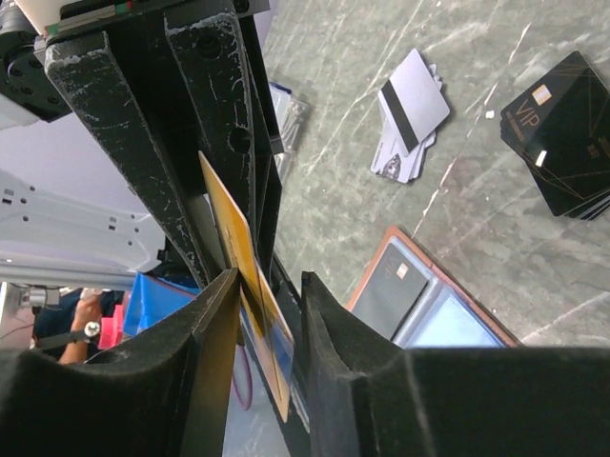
Please determine how far apart the spot at pixel (201, 224) and the spot at pixel (339, 167) are. Report lengths in centimetres. Reply in plain English.
The distance from the spot at pixel (201, 224) to the spot at pixel (339, 167) is 30.7 centimetres.

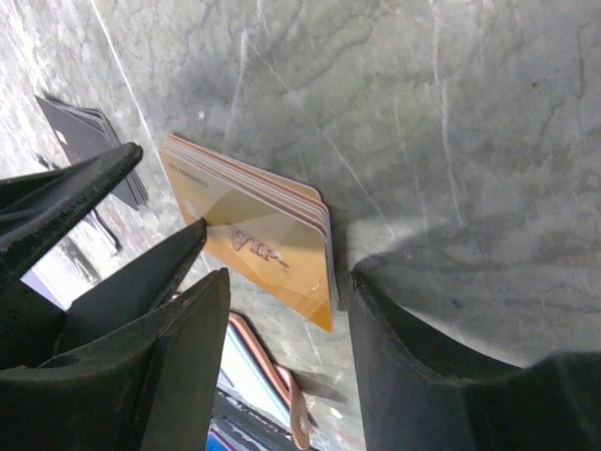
Please determine how far apart the spot at pixel (513, 208) and the spot at pixel (293, 143) are. Report lengths in centimetres. Reply in plain English.
The distance from the spot at pixel (513, 208) to the spot at pixel (293, 143) is 6.4 centimetres.

